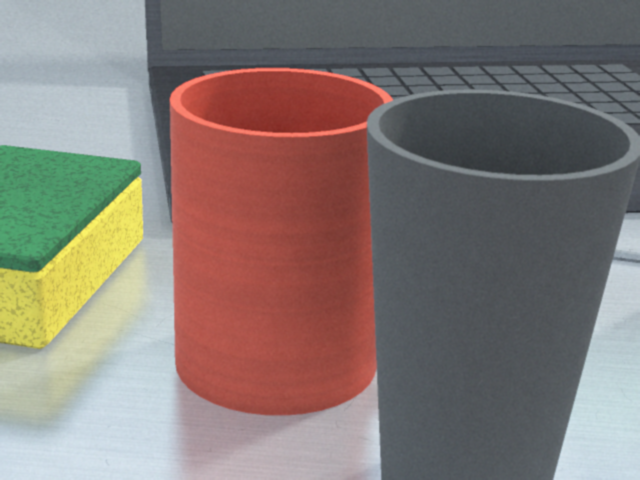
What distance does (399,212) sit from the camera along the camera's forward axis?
10.74 inches

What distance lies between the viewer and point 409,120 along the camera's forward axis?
30.7 cm

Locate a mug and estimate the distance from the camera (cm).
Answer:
[273,239], 33.6 cm

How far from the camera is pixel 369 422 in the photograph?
360 millimetres

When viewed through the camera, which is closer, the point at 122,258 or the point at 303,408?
the point at 303,408

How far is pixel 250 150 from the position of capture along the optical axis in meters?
0.33

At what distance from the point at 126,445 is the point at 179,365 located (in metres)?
0.04

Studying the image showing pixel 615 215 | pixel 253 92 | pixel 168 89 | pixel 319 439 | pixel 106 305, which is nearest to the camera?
pixel 615 215

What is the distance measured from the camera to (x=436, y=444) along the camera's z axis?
0.971 feet

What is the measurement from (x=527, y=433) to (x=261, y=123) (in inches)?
5.97

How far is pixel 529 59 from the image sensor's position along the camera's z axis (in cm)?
71.7

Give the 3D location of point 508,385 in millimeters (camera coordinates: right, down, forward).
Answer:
(47, 36, 282)

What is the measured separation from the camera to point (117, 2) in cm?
87.2

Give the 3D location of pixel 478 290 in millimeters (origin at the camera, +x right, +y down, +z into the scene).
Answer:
(38, 12, 269)

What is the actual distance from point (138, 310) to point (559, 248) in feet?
0.66

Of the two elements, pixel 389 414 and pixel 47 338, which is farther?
pixel 47 338

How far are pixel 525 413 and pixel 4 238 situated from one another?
0.641 ft

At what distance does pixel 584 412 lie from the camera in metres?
0.37
